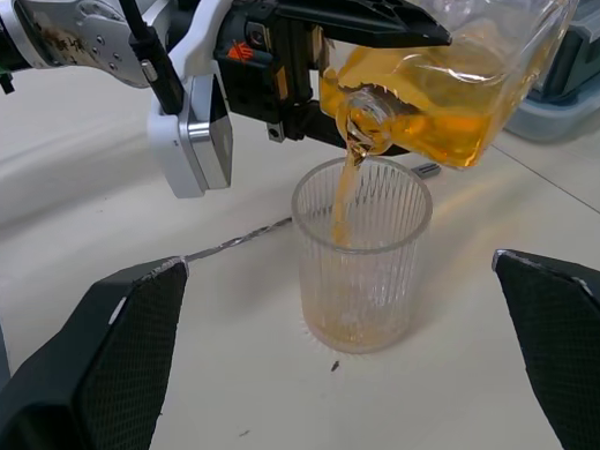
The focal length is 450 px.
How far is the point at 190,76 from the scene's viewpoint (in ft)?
0.649

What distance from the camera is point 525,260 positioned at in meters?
0.091

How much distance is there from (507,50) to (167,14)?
15.5cm

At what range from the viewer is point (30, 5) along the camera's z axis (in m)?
0.237

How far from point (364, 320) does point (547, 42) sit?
0.156m

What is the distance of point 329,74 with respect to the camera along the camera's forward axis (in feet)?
0.682

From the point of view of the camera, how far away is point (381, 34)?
0.182 m

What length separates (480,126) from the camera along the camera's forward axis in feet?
0.623

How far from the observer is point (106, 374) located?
0.063 metres

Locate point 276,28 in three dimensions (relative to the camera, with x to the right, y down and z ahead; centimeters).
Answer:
(-1.0, -8.7, 20.1)

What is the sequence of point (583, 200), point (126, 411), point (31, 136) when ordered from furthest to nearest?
point (31, 136), point (583, 200), point (126, 411)

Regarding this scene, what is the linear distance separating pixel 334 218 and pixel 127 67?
0.138 m

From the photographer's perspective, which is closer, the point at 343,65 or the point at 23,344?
the point at 343,65

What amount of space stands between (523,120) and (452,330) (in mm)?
205

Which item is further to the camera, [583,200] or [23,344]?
[583,200]

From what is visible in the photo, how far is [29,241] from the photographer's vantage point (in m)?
0.334

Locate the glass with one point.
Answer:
[362, 253]

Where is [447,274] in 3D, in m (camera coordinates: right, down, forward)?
(0.096, 0.032, 0.294)
